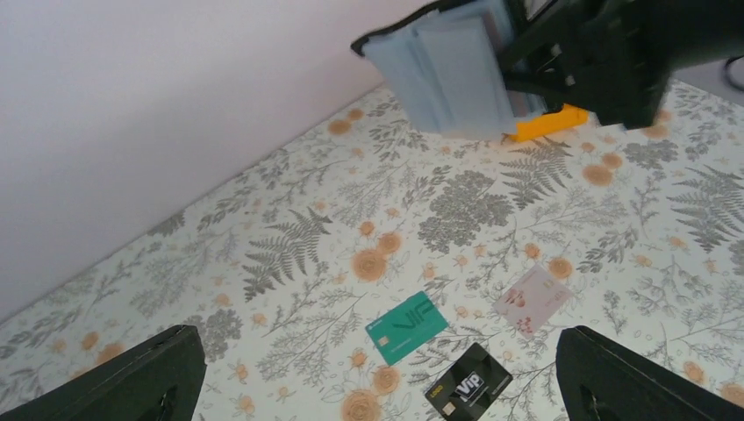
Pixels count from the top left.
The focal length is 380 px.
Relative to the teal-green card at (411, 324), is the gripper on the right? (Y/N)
N
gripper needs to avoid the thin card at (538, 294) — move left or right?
left
